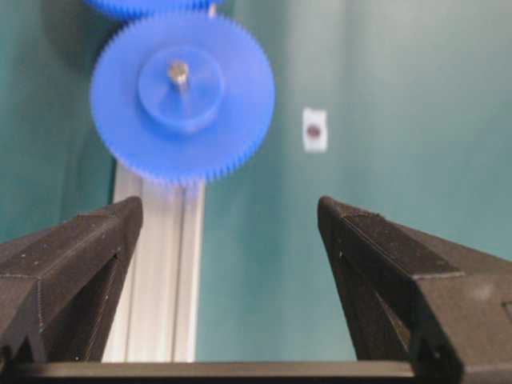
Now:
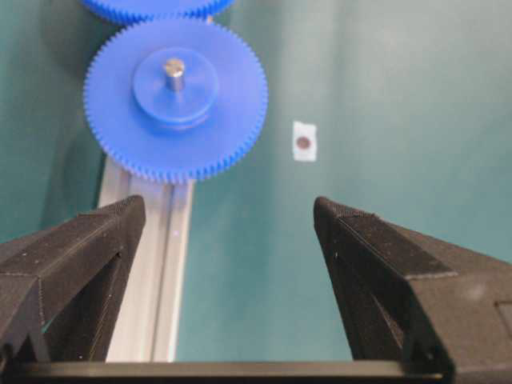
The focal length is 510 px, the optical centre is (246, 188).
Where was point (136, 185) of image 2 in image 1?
[147, 185]
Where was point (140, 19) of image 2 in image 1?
[141, 15]
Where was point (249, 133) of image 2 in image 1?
[257, 131]
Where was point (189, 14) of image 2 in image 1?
[191, 7]
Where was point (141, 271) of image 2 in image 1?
[157, 272]
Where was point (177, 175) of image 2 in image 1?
[187, 178]
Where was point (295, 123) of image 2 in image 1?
[305, 110]
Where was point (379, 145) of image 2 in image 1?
[391, 132]
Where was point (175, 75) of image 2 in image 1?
[179, 78]
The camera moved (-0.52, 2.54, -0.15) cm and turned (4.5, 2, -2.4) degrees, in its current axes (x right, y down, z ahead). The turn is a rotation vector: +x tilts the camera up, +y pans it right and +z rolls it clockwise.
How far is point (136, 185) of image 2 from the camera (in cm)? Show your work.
Match in image 1: (147, 185)
Lens distortion: small
Corrected for the turn = (147, 185) rotated by (-4.5, -2, 2.4) degrees = (128, 221)
Shift in y = 221 - 185 = 36 px
Pixels from centre = 221 - 188 = 33 px
Depth = (focal length * move down - pixels from centre * move ahead) / shift = (510 * 2.54 - 33 * (-0.15)) / 36 = (1295.4 - (-4.95)) / 36 = 1300.35 / 36 = 36.1 cm
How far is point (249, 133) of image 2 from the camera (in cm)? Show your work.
Match in image 1: (257, 131)
Lens distortion: small
Corrected for the turn = (257, 131) rotated by (-4.5, -2, 2.4) degrees = (241, 171)
Shift in y = 171 - 133 = 38 px
Pixels from centre = 171 - 188 = -17 px
Depth = (focal length * move down - pixels from centre * move ahead) / shift = (510 * 2.54 - (-17) * (-0.15)) / 38 = (1295.4 - 2.55) / 38 = 1292.85 / 38 = 34.0 cm
